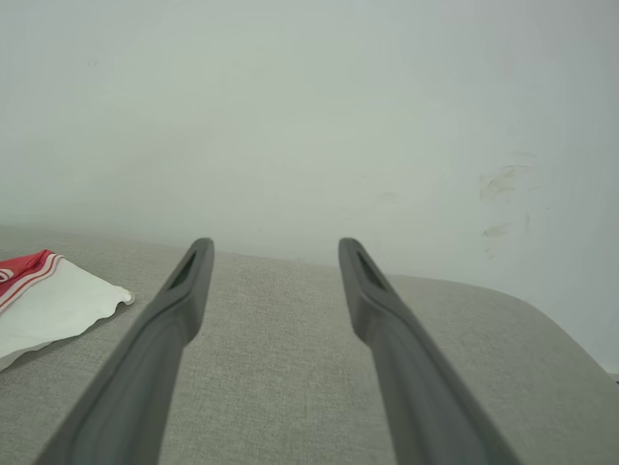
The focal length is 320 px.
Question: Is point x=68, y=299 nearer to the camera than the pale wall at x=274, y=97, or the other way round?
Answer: point x=68, y=299

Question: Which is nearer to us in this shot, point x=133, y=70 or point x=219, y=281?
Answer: point x=219, y=281

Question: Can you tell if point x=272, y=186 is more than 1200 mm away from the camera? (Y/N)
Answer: N

